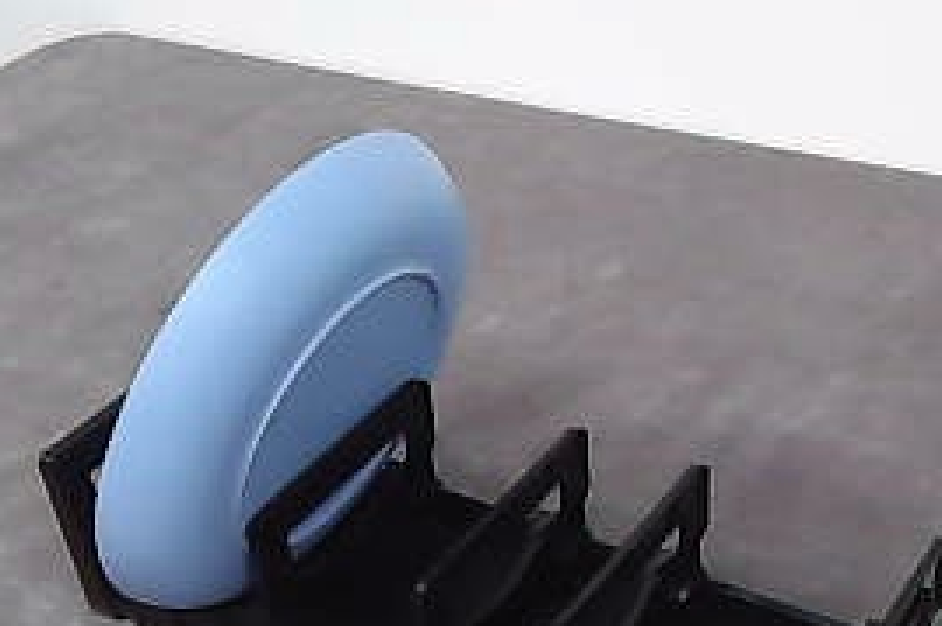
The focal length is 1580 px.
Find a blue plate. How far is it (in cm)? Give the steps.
Pixel: (320, 306)
Edge pixels: (101, 563), (447, 173)
Size in the image = √((447 − 101)² + (563 − 173)²) = 521 px
Real size ≈ 18.7 cm
Distance from the camera = focal length × real size ÷ size in the image = 1580 × 18.7 ÷ 521 = 56.7 cm
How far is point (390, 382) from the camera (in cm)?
60.9
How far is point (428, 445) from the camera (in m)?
0.65
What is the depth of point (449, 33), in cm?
98.3
